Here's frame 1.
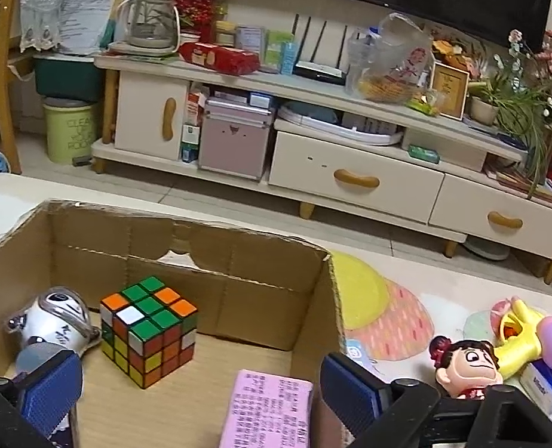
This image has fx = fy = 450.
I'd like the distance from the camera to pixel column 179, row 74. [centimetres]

116

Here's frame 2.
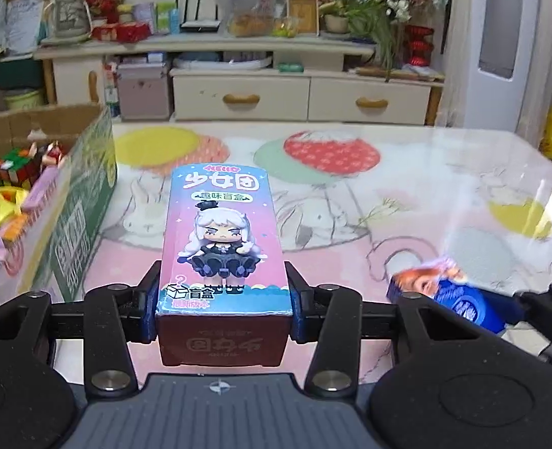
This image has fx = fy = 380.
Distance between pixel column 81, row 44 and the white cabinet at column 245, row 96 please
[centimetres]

63

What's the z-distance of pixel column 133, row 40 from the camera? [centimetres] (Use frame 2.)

111

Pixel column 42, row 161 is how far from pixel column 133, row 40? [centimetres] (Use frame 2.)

99

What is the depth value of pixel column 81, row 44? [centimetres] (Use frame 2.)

112

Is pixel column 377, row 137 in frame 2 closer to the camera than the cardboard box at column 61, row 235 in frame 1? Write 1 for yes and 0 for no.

0

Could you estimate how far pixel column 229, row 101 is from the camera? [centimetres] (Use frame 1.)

120

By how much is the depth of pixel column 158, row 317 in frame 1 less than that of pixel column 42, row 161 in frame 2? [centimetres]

7

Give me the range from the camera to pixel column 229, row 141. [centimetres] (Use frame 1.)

123

